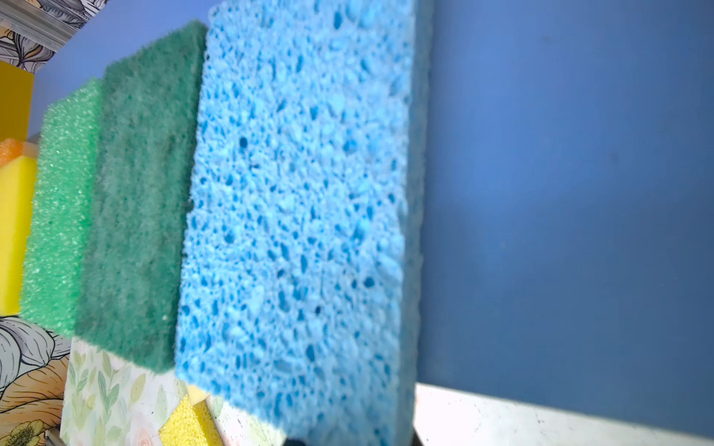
**Question:** Can you tell how far the point at (137, 158) is from the camera? Answer in cm. No need to be exact. Digits only.
**Answer:** 10

**Question:** Report the depth value at the point at (435, 313). Answer in cm. No need to be exact. Digits only.
**Answer:** 6

**Question:** Measure the point at (67, 315) to the point at (132, 16), straight line. Answer in cm. No need to be exact. Digits only.
**Answer:** 16

**Question:** I'd like the distance from the camera to the point at (434, 364). Answer in cm. No need to be exact. Digits only.
**Answer:** 6

**Question:** Find which of the point at (67, 315) and the point at (132, 16) lies farther from the camera.
**Answer:** point at (132, 16)

**Question:** how much farther is the point at (104, 13) compared to the point at (75, 105)
Answer in cm. No need to be exact. Digits only.
**Answer:** 5

**Question:** how far away is the point at (75, 105) from the point at (435, 313)
Answer in cm. No need to be exact. Digits only.
**Answer:** 19

